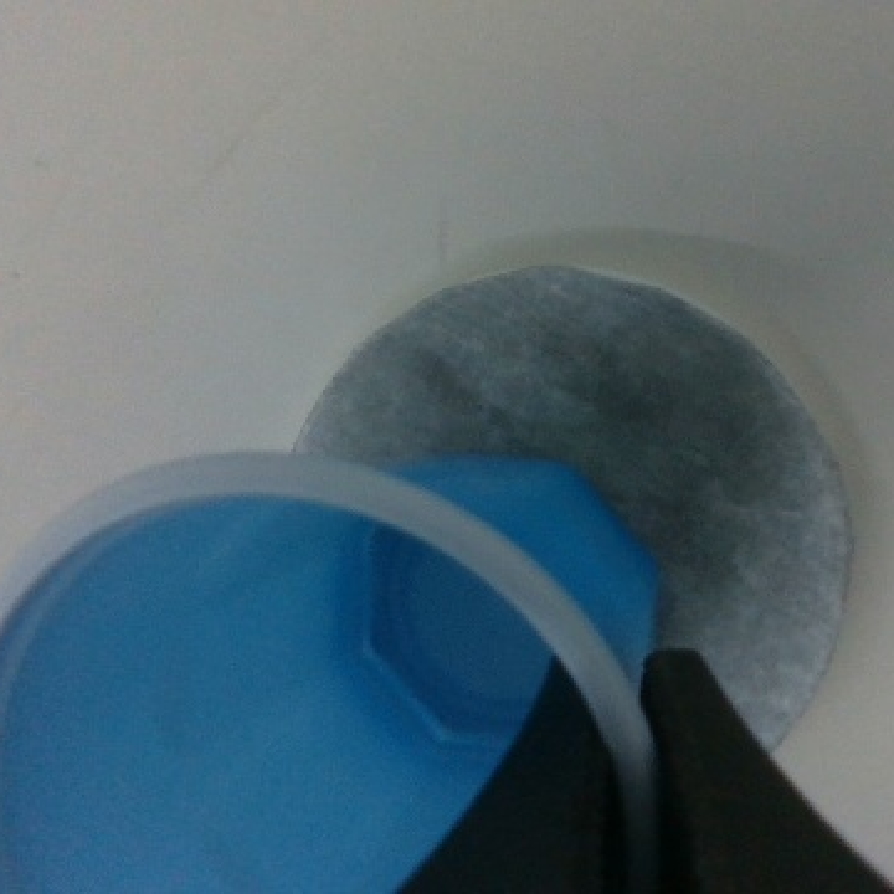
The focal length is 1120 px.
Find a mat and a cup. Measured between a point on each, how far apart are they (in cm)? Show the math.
Mat: pixel (634, 425), depth ≈ 17.1 cm
Cup: pixel (214, 708), depth ≈ 16.3 cm
Gap across the image ≈ 7.4 cm
Depth gap = 17.1 - 16.3 = 0.8 cm
Straight-line distance = √(gap across the image² + depth gap²) = √(7.4² + 0.8²) = 7.4 cm
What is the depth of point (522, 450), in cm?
17.3
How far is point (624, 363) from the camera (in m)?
0.17
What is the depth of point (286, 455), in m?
0.18
